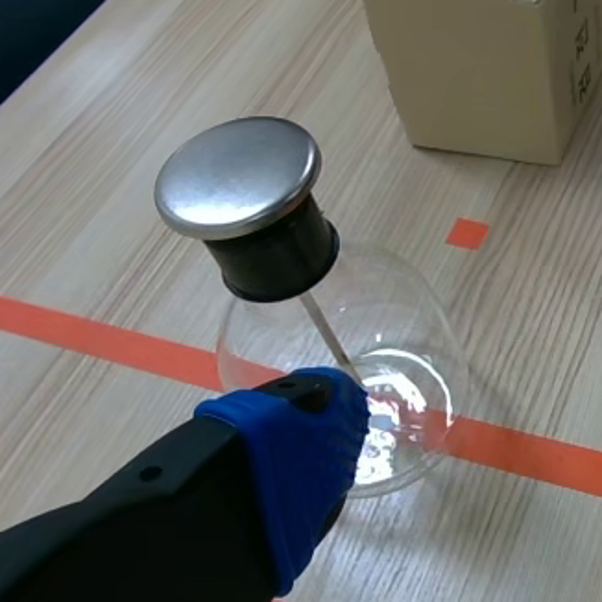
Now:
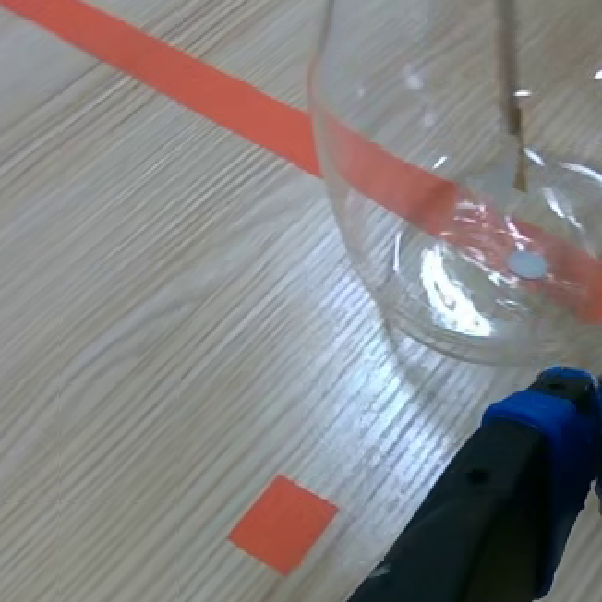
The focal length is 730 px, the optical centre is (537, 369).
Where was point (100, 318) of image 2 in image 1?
hidden
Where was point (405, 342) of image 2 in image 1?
hidden
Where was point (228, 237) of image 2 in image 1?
hidden
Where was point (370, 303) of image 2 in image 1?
hidden
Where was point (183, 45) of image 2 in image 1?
[119, 321]
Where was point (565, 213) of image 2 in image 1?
[400, 381]
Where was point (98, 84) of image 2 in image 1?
[67, 366]
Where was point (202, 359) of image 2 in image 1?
hidden
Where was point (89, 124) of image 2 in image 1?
[70, 398]
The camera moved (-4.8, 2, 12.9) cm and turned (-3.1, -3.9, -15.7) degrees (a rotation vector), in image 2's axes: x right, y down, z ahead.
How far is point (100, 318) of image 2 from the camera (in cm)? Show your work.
In image 1: hidden, so can't triangulate
Depth by eye ≈ 21.5 cm
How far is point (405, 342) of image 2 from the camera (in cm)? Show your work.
In image 1: hidden, so can't triangulate
Depth by eye ≈ 20.6 cm
